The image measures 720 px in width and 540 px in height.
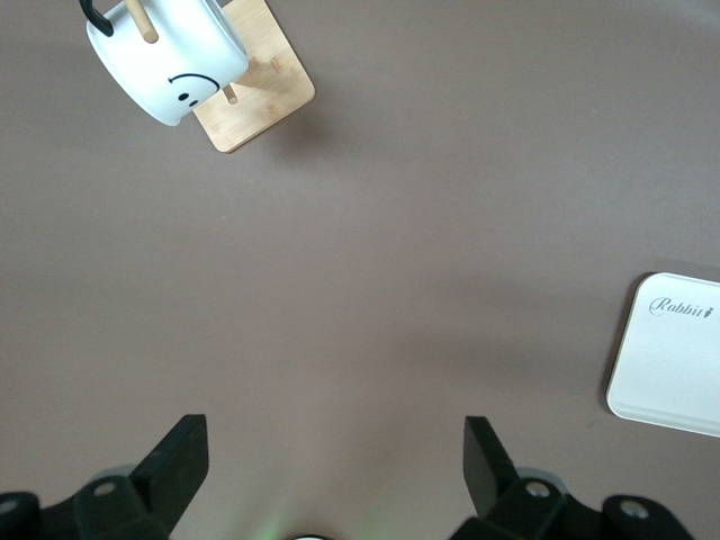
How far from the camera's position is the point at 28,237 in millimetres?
646

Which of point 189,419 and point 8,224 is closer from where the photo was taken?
point 189,419

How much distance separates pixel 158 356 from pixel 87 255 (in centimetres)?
18.2

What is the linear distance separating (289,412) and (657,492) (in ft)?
1.887

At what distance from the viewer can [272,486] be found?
2.256 ft

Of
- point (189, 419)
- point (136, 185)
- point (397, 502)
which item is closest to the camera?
point (189, 419)

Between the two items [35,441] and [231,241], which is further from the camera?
[35,441]

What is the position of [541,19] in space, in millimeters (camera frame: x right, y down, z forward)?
(236, -338, 572)

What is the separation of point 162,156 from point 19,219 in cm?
24.1

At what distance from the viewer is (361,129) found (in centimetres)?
60.4

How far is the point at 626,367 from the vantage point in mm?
630

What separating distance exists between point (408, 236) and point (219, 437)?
16.79 inches

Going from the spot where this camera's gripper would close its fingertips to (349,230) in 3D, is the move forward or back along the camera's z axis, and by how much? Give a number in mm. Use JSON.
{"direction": "forward", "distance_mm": 460}

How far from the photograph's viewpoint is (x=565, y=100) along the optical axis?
0.586 metres

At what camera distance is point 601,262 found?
61.5cm

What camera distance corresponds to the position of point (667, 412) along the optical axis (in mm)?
639

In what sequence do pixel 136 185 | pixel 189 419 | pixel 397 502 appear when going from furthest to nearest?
1. pixel 397 502
2. pixel 136 185
3. pixel 189 419

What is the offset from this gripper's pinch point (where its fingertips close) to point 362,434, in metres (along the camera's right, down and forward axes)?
(0.009, 0.183, 0.504)

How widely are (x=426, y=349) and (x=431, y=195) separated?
0.735 ft

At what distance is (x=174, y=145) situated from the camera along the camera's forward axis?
0.618 metres

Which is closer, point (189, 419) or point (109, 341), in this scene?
point (189, 419)

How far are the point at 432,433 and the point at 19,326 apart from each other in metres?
0.656

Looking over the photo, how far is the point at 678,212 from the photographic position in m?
0.600

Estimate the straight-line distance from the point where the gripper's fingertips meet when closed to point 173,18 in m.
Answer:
0.318

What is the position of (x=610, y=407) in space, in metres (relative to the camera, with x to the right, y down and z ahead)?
(0.363, 0.196, 0.636)

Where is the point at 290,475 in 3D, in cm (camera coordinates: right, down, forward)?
(-11.5, 31.6, 68.4)

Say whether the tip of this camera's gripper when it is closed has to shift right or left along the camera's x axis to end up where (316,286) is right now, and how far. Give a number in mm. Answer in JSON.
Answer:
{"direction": "left", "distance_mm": 58}
